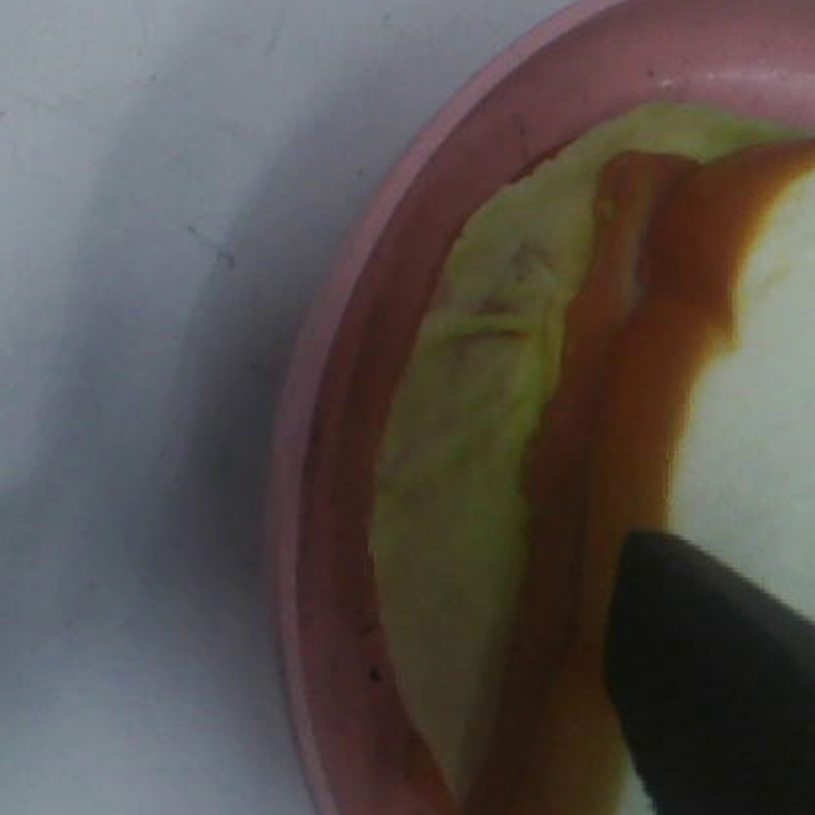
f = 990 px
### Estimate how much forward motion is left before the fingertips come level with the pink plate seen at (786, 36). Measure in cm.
8.7

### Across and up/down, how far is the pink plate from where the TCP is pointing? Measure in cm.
right: 9.4, then up: 6.1

